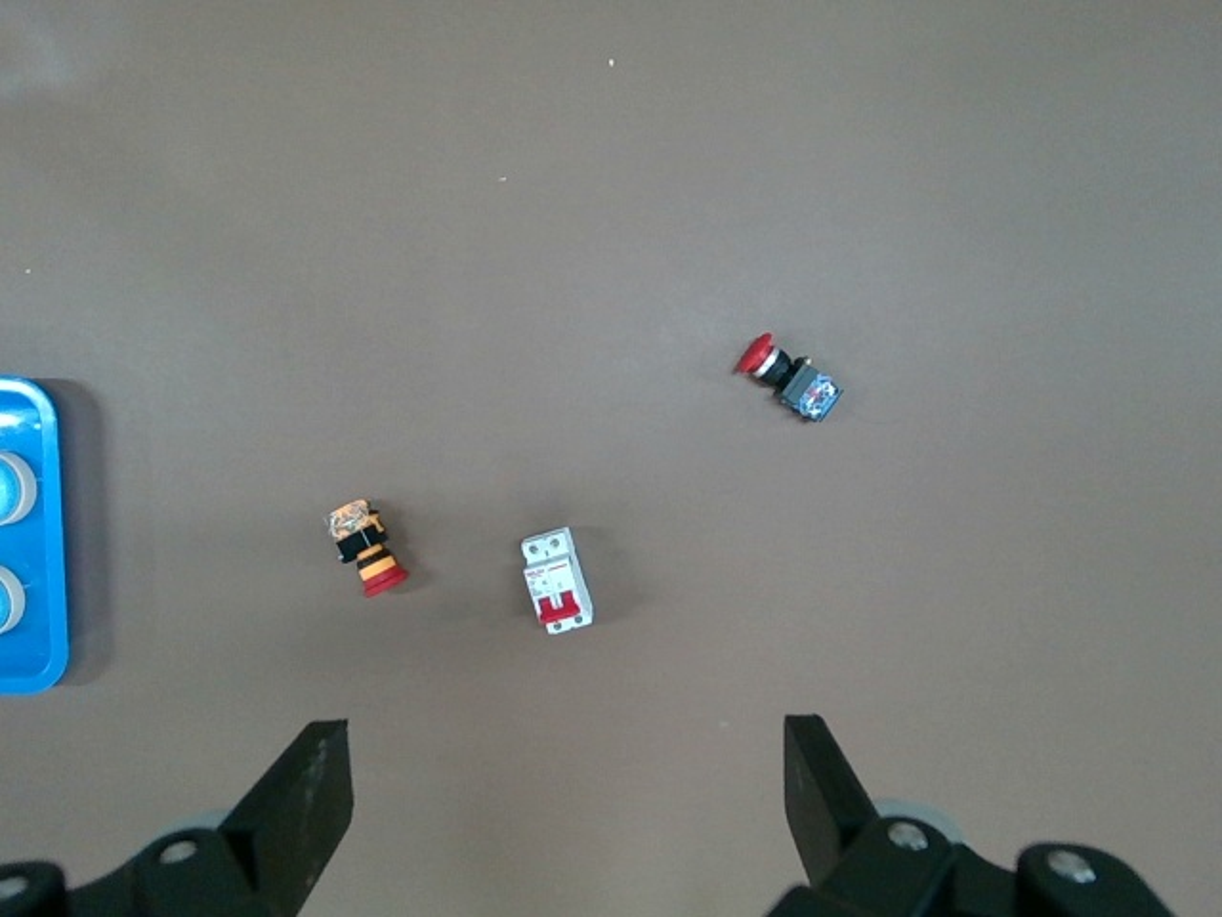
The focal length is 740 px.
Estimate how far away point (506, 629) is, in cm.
63.0
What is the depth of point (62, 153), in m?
0.605
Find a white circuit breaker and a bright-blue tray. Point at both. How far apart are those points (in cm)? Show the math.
White circuit breaker: at (554, 572), depth ~ 56.3 cm
Bright-blue tray: at (31, 543), depth ~ 62.6 cm
Gap across the image ~ 45.4 cm
Depth gap = 62.6 - 56.3 = 6.3 cm
Distance = sqrt(gap across the image**2 + depth gap**2) = sqrt(45.4**2 + 6.3**2) = 45.8 cm
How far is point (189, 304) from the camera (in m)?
0.613
